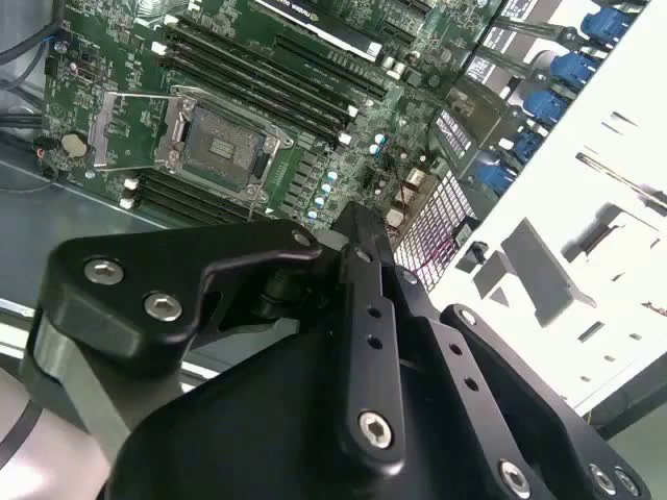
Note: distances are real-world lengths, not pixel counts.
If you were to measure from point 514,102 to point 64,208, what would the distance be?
0.35 m

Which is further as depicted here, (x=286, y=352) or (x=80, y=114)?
(x=80, y=114)

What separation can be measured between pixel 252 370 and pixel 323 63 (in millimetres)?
281

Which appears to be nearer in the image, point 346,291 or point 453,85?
point 346,291

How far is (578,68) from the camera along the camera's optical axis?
18.8 centimetres

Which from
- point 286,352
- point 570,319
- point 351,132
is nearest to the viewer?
point 286,352

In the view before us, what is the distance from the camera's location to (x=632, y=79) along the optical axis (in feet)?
0.55

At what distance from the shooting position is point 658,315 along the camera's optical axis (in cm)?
44.6

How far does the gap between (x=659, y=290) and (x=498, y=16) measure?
33.7cm

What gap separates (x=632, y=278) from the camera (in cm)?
41.9

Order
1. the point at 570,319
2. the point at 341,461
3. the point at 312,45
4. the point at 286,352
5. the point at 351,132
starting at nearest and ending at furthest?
the point at 341,461, the point at 286,352, the point at 570,319, the point at 312,45, the point at 351,132

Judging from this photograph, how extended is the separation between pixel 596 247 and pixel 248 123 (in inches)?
13.05

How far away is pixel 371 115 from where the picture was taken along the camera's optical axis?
12.82 inches

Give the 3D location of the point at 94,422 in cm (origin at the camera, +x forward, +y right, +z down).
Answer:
(6.6, -3.9, 2.8)

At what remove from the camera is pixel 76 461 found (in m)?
0.39

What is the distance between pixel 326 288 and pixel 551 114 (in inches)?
5.93

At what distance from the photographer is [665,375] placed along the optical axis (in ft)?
5.38

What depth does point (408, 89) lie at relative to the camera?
0.31 meters

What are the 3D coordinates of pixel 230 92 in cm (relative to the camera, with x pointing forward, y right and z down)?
(32.0, -7.9, -12.1)

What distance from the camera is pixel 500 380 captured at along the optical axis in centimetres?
10.0

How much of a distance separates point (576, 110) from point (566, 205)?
22.9 cm

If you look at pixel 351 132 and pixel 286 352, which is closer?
pixel 286 352

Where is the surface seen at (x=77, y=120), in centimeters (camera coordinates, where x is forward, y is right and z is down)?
(33.6, -20.9, -10.5)
